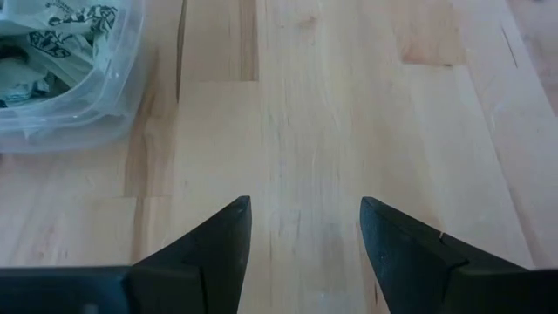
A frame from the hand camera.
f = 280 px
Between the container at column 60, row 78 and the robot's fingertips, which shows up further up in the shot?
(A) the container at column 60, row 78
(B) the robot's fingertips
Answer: A
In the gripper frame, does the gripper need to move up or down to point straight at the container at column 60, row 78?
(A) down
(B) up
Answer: B
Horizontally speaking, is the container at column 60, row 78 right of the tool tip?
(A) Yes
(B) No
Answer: B
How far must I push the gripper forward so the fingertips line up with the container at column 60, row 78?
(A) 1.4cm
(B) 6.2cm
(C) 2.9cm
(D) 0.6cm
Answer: C
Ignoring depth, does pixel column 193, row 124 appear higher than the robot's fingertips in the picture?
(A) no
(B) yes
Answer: B
